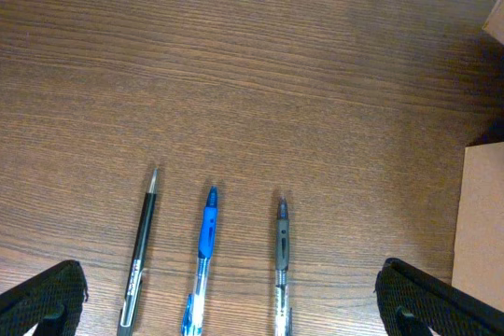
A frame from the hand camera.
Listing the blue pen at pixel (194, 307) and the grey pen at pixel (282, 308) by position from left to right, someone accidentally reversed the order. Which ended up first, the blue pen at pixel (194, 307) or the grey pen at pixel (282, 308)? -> the grey pen
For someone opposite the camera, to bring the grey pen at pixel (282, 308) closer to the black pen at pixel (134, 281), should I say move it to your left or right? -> right
